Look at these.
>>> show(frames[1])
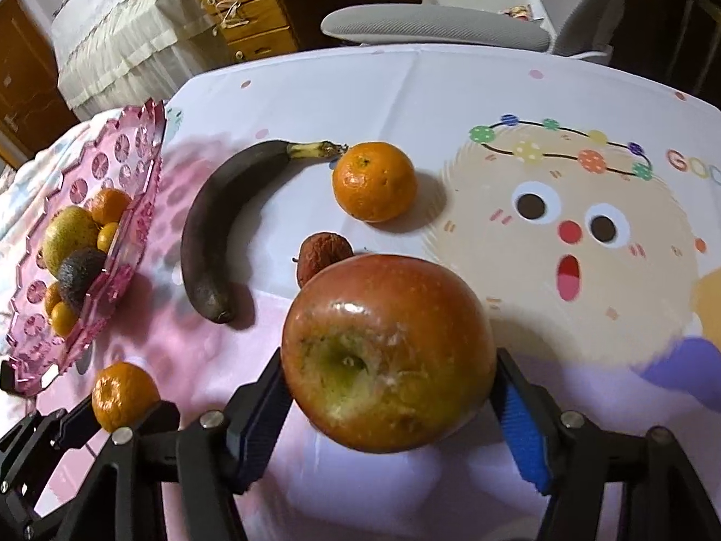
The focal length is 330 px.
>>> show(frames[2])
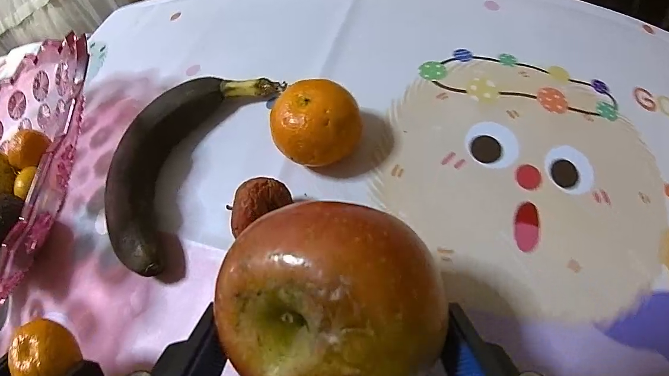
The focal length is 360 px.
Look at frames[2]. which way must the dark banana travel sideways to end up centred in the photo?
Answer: right
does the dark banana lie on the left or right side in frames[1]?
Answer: left
